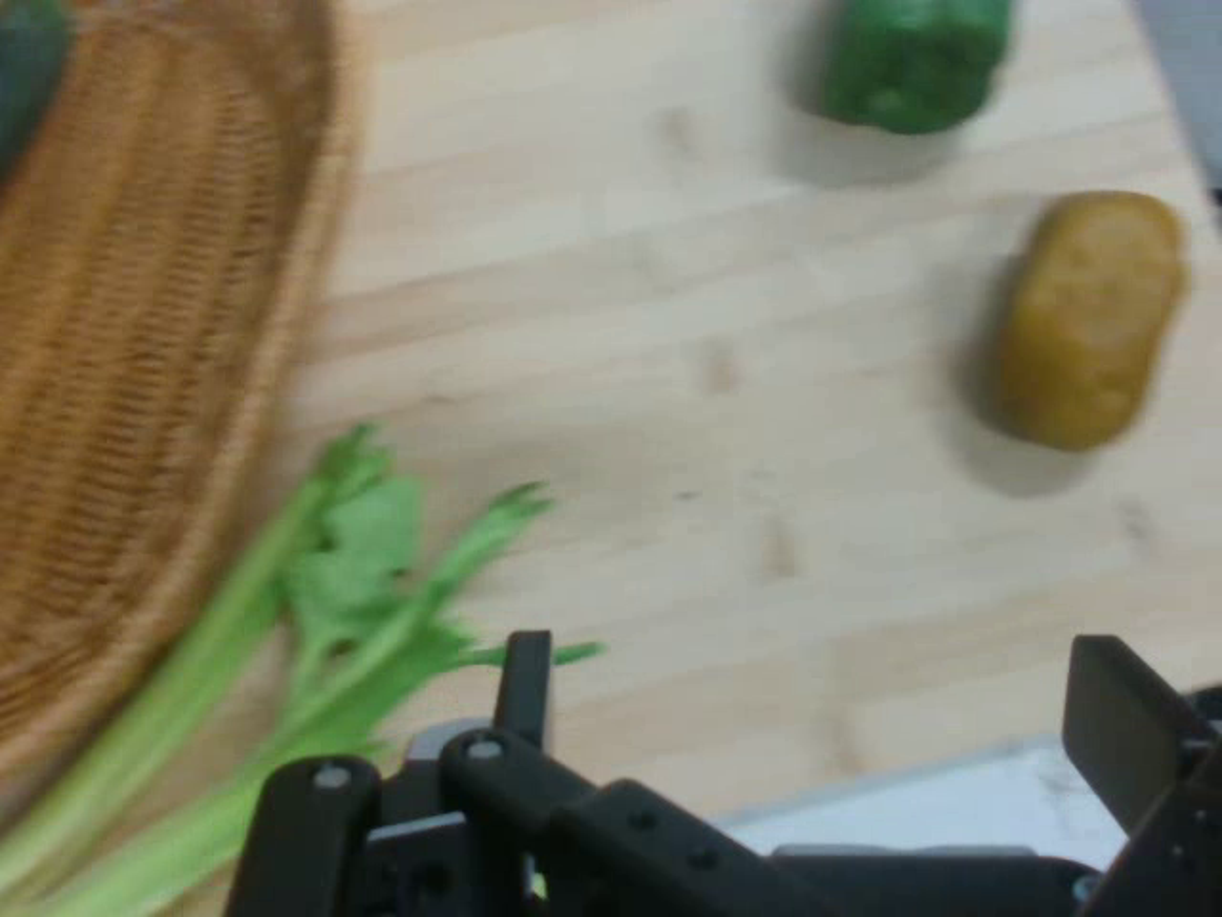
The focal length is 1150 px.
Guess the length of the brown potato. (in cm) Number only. 9.0
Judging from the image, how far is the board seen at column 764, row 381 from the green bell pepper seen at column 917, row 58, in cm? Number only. 12.3
